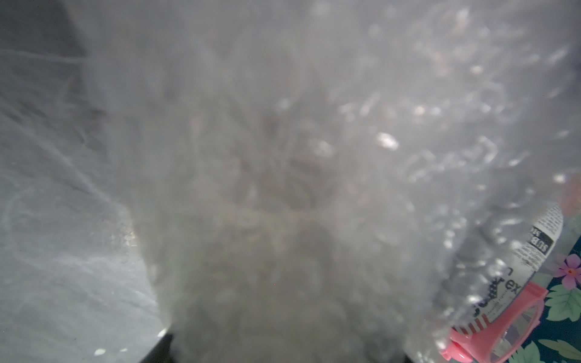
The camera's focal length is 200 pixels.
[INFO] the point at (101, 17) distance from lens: 0.075 m
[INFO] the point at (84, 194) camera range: 0.089 m
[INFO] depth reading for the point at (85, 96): 0.080 m
